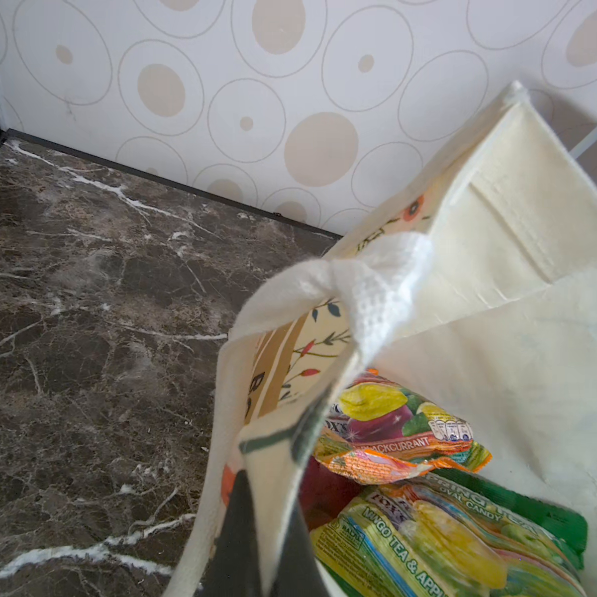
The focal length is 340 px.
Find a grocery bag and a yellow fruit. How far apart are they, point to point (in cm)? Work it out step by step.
Grocery bag: pixel (585, 384), depth: about 19.8 cm
Yellow fruit: pixel (366, 401), depth: about 23.0 cm
Gap in the image plane: about 12.1 cm
Depth gap = 23.0 - 19.8 = 3.2 cm
Distance = sqrt(gap in the image plane^2 + depth gap^2) = sqrt(12.1^2 + 3.2^2) = 12.5 cm
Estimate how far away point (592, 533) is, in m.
0.216
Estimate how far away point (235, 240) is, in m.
0.459
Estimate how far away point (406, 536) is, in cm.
18.9
